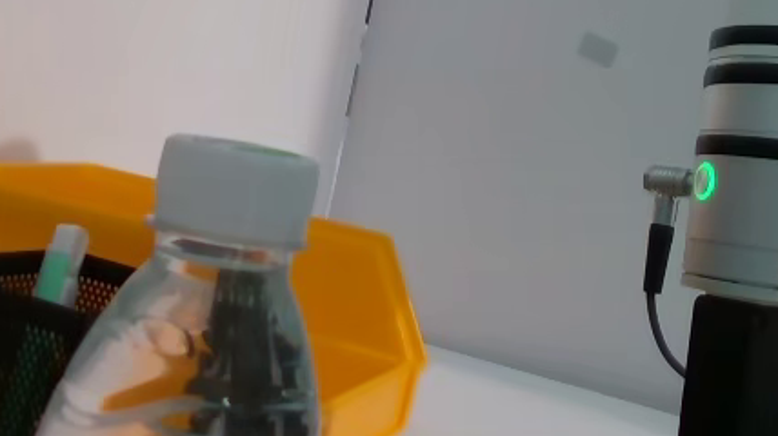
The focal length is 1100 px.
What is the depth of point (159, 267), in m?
0.225
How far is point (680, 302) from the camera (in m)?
0.876
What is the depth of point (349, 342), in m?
0.579
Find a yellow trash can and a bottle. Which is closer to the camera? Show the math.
Yellow trash can: pixel (373, 306), depth ≈ 57.6 cm
Bottle: pixel (188, 391), depth ≈ 21.2 cm
Depths: 21.2 < 57.6
Closer: bottle
